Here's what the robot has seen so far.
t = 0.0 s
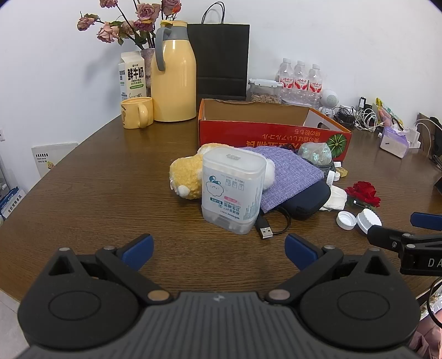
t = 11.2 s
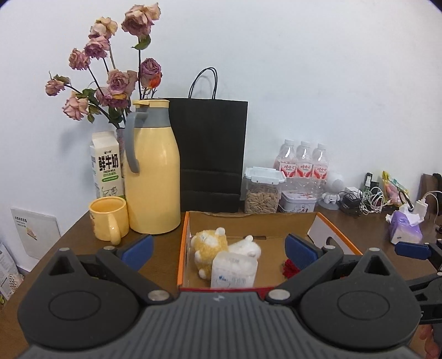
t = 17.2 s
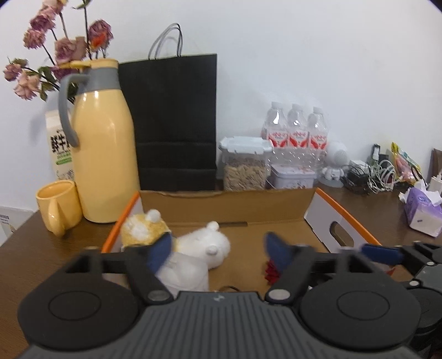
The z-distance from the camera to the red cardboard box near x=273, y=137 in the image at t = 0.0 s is 37.8 centimetres.
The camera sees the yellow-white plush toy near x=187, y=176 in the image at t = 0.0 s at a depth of 24.9 centimetres.
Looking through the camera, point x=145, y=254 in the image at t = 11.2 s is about 12.4 centimetres away.
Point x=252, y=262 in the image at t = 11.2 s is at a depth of 28.7 centimetres.
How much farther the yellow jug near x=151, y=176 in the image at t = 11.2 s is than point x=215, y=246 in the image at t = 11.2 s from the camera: 12.7 centimetres.
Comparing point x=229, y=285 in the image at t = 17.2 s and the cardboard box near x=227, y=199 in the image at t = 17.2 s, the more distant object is the cardboard box near x=227, y=199 in the image at t = 17.2 s.
